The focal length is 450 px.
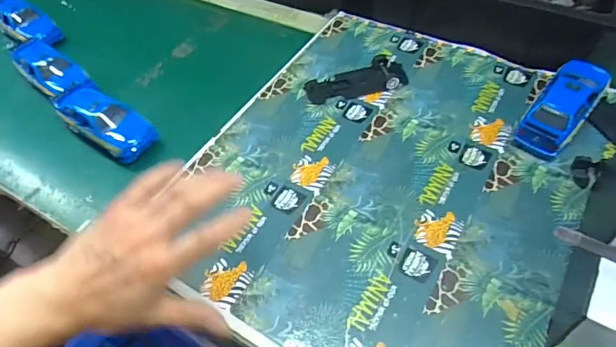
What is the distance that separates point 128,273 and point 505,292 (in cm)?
30.7

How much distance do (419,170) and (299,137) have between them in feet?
0.45

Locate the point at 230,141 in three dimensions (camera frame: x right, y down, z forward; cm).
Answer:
(-8.9, -3.7, 51.3)

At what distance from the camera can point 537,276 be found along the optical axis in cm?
38.7

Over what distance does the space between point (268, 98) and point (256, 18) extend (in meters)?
0.19

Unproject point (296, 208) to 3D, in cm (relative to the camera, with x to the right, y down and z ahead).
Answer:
(-1.1, 3.5, 44.9)

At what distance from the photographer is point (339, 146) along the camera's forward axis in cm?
49.7

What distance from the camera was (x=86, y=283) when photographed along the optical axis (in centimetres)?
33.3

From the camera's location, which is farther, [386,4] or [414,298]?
[386,4]

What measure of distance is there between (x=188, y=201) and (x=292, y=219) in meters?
0.12

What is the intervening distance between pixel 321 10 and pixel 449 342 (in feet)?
1.64

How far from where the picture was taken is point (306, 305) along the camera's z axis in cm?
38.5

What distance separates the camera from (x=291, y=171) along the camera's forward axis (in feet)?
1.57

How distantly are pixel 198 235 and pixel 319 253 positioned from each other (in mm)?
120

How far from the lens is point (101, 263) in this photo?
33.4 centimetres

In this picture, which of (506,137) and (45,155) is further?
(45,155)

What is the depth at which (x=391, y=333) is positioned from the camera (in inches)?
14.39

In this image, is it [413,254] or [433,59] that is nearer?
[413,254]

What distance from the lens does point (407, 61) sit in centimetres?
58.2

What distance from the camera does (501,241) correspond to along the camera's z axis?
16.20 inches

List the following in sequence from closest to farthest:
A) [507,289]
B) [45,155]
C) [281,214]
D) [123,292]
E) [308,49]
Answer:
[123,292] < [507,289] < [281,214] < [45,155] < [308,49]

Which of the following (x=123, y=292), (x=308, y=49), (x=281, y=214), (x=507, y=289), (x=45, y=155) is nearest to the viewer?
(x=123, y=292)

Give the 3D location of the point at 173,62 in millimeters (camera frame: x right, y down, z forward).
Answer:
(-185, -153, 615)
